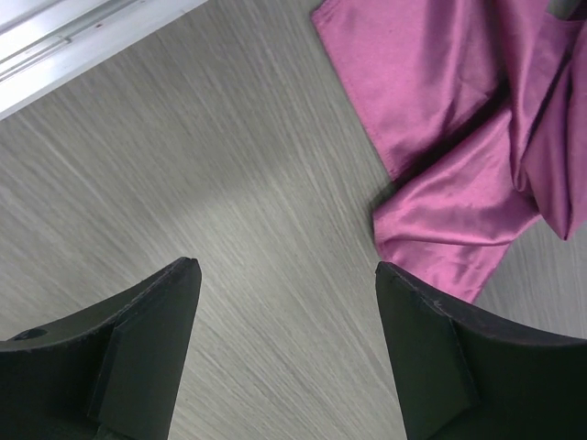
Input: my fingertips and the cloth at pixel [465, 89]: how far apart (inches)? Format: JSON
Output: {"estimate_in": 8.9}
